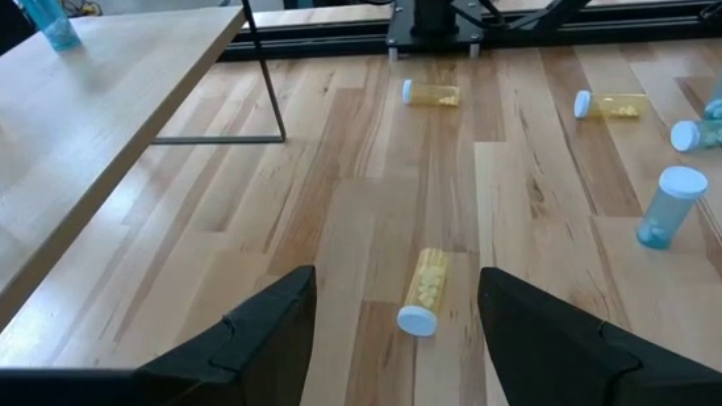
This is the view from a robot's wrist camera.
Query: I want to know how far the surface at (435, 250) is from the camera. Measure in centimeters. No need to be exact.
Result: ~32 cm
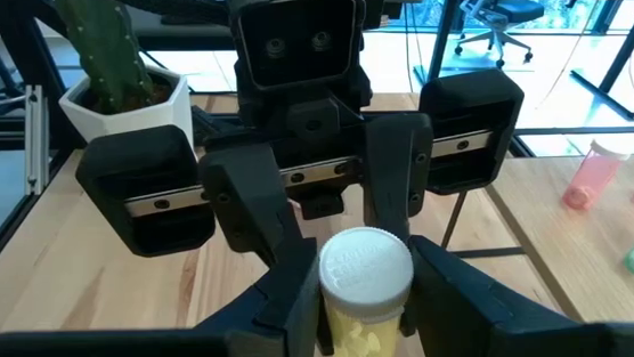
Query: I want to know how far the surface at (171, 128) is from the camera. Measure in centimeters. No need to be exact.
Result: ~16 cm
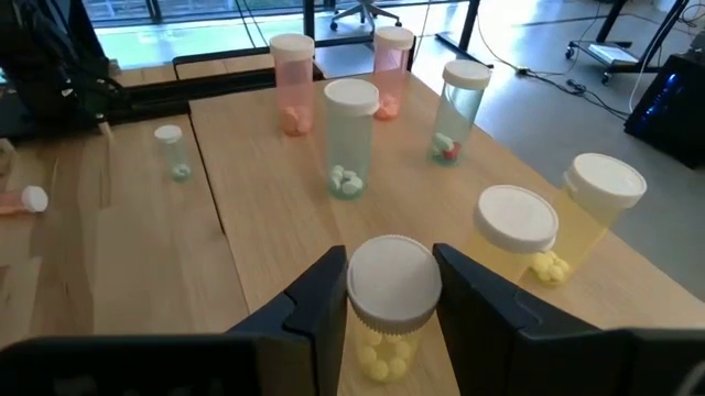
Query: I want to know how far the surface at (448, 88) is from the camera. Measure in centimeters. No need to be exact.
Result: ~21 cm
